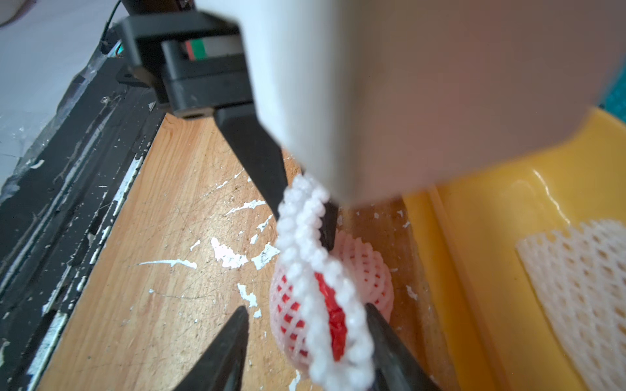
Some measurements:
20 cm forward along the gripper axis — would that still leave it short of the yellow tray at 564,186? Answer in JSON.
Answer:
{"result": false}
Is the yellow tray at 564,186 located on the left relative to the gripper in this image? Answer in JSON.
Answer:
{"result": false}
